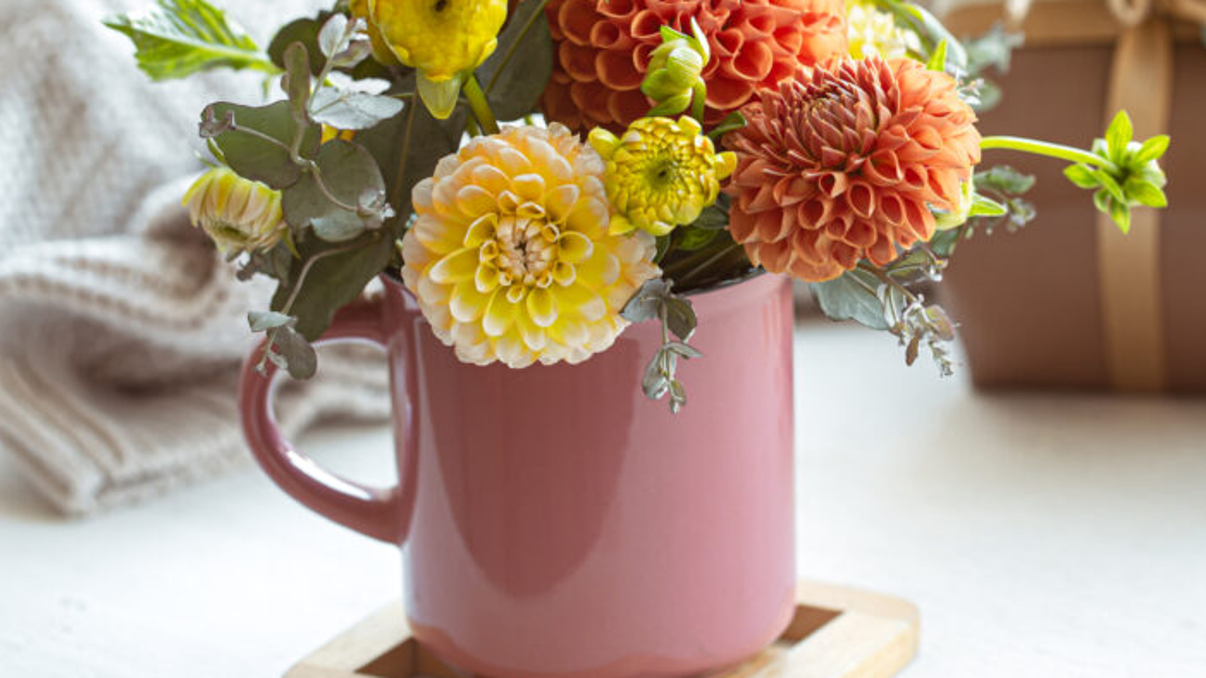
1. Would you say the flower bouquet sits under 1m away from the camera? Yes or no?
Yes
2. Tell me the distance between the flower bouquet at x=592, y=184 and the pink ceramic mug at x=580, y=498. Tell me briefly.
Estimated: 0.077m.
3. What distance is point x=486, y=479 from the camera at? Tell me briefly.
0.595m from the camera.
4. From where the camera stands, is point x=24, y=31 or point x=680, y=69 closer? Tell me briefly.
Point x=680, y=69, by the look of it.
5. Range to the pink ceramic mug? Tell me briefly.
Somewhere near 0.593m.
